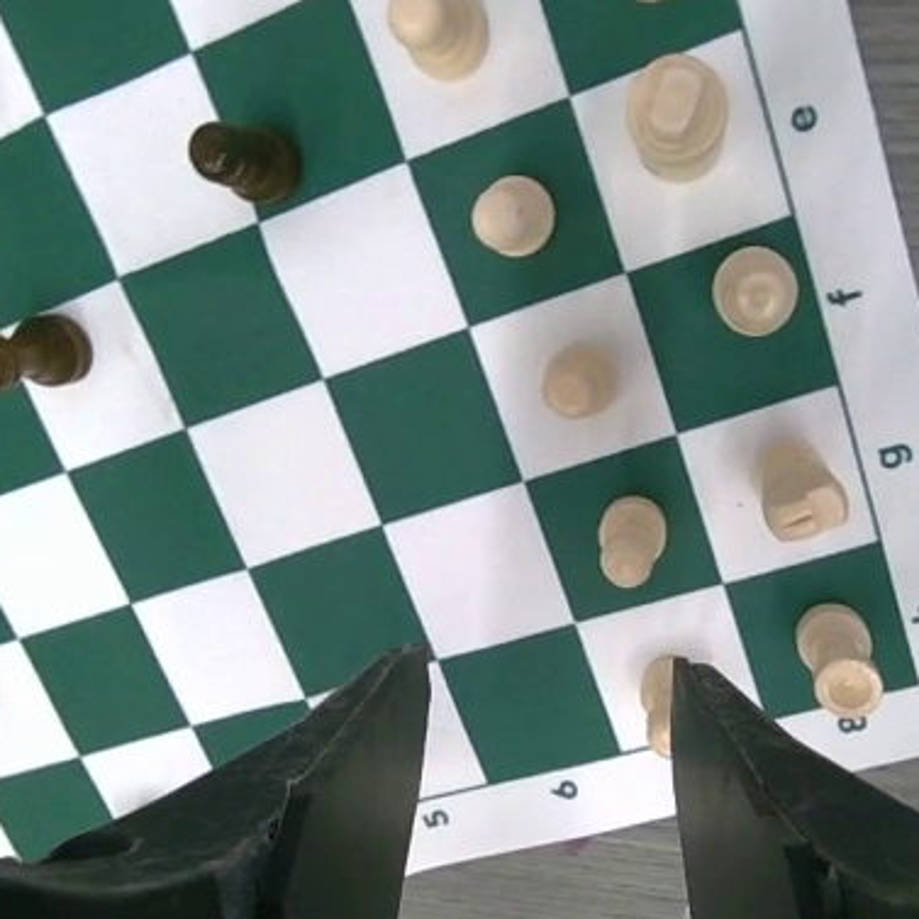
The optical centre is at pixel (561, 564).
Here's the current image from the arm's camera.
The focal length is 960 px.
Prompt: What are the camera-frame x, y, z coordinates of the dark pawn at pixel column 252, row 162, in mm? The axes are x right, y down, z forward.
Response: (-62, -80, 189)

